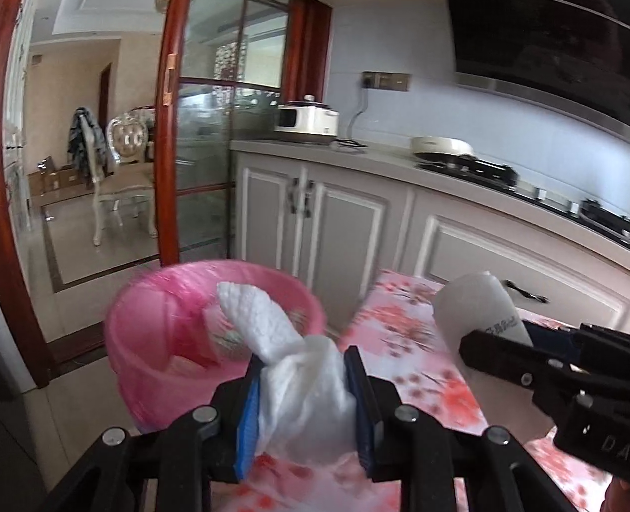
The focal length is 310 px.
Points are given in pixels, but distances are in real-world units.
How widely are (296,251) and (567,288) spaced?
0.875 m

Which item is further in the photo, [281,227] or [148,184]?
[148,184]

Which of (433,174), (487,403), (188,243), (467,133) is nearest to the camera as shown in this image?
(487,403)

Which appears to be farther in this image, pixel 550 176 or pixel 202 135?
pixel 202 135

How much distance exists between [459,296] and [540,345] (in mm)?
53

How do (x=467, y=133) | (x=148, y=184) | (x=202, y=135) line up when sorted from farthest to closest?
1. (x=148, y=184)
2. (x=202, y=135)
3. (x=467, y=133)

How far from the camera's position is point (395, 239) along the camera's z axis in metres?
0.843

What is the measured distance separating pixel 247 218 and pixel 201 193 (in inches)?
11.26

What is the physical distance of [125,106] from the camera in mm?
3548

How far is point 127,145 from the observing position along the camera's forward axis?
8.874 feet

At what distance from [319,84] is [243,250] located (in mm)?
944

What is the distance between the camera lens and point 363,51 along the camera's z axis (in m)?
1.266

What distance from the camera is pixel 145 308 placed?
13.56 inches

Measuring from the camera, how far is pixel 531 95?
80.2 centimetres

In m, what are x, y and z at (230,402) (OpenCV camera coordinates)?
(-0.025, 0.042, 0.080)

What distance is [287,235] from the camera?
1.115m

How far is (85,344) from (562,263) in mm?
1709

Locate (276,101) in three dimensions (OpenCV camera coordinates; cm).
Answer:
(-19.3, -81.0, 146.0)

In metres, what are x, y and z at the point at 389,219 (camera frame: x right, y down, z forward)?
(0.206, -0.104, 0.837)

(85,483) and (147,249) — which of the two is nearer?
(85,483)

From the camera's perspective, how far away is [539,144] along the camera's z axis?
90.4 cm

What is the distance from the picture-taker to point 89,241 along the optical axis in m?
2.050

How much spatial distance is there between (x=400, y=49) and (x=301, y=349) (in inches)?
58.87
